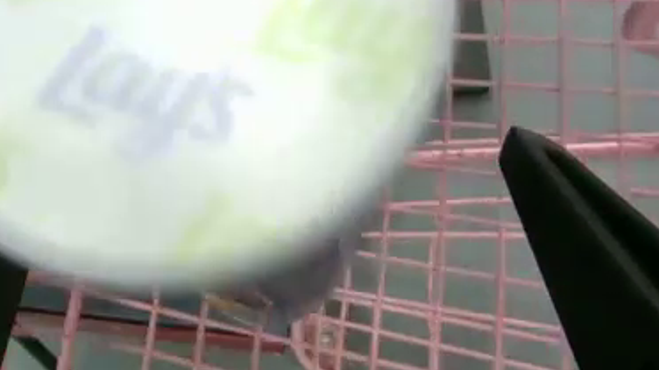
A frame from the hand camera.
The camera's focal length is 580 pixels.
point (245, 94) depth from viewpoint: 6.1 cm
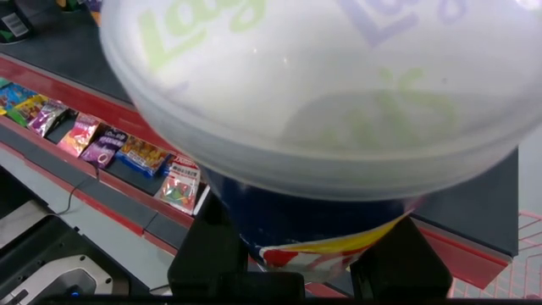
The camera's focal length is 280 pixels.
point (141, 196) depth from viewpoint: 79.6 cm
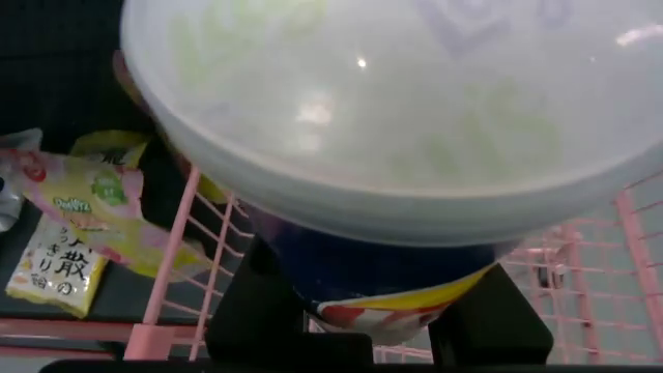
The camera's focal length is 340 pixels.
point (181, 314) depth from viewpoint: 41.7 cm
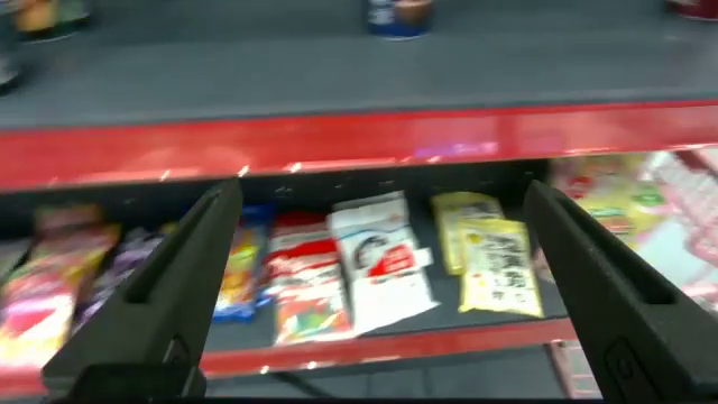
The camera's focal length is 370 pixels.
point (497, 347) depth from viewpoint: 63.4 cm
